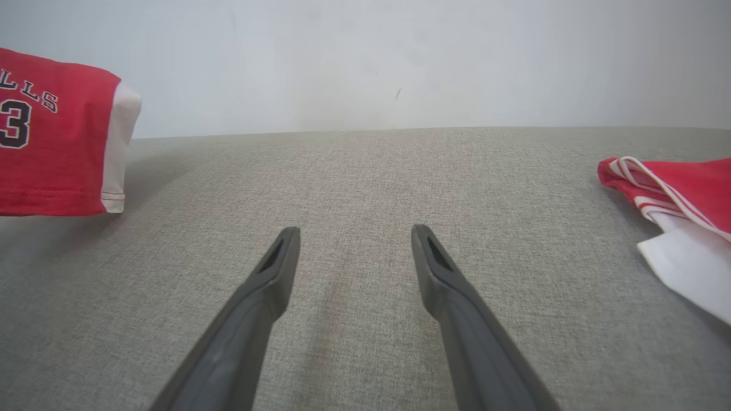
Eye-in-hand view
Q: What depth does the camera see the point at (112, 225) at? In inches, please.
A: 8.5
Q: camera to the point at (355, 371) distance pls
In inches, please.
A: 4.6
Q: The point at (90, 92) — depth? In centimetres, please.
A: 17.8
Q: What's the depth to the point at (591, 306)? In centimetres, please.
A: 12.6
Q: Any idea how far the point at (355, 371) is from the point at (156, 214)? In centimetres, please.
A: 20.4
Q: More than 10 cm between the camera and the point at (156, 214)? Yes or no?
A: Yes
